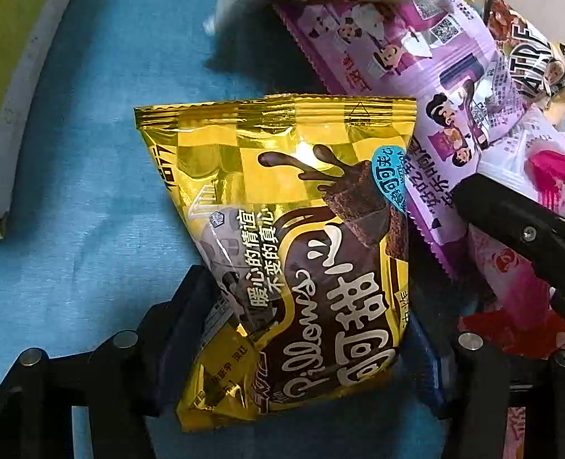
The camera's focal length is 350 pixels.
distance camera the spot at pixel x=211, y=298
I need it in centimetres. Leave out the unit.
10.2
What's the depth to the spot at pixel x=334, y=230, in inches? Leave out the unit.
3.4
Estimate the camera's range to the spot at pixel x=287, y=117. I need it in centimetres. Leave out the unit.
8.5
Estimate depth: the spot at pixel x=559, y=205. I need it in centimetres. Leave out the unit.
10.0
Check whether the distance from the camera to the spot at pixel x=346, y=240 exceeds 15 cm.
No.
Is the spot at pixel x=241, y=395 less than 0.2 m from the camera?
Yes.
